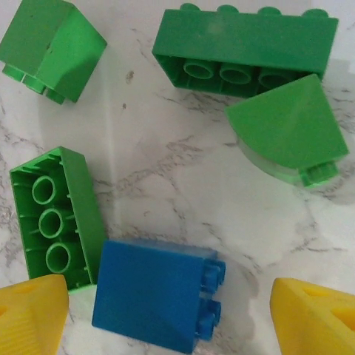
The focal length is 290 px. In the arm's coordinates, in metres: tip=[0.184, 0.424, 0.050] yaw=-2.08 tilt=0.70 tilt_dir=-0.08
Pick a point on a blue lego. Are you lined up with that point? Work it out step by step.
Blue lego: pixel (153, 292)
Going straight down, the gripper lands at: (174, 289)
Gap right in the image ≈ -0.008 m
Gap up in the image ≈ -0.002 m
Image right, in the arm's axes = (cos(yaw), sin(yaw)) = (cos(-2.08), sin(-2.08)) = (-0.487, -0.873)
Image up, in the arm's axes = (-sin(yaw), cos(yaw)) = (0.873, -0.487)
Move = gap right × image right + gap up × image up = -0.008 × (-0.487, -0.873) + (-0.002) × (0.873, -0.487) = (0.002, 0.008) m
Goal = tip + move = (0.184, 0.424) + (0.002, 0.008) = (0.186, 0.432) m
Distance to move = √(0.002² + 0.008²) = 0.008 m
Lined up (within 0.02 m)? 0.008 < 0.02, so yes
